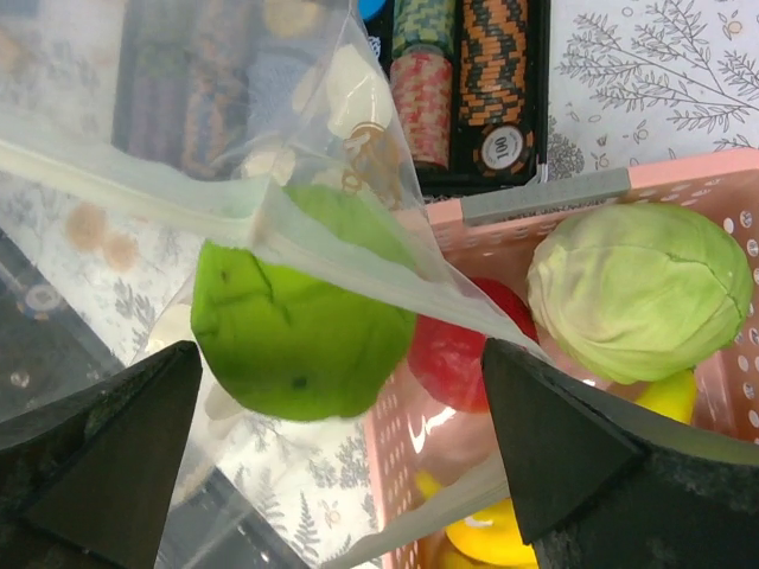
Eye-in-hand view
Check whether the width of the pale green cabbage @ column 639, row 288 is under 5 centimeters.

No.

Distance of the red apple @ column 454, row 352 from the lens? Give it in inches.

10.8 inches.

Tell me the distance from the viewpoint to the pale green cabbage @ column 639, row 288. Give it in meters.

0.224 meters.

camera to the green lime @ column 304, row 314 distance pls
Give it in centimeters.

12.7 centimeters.

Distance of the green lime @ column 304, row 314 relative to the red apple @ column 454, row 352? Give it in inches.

6.4 inches.

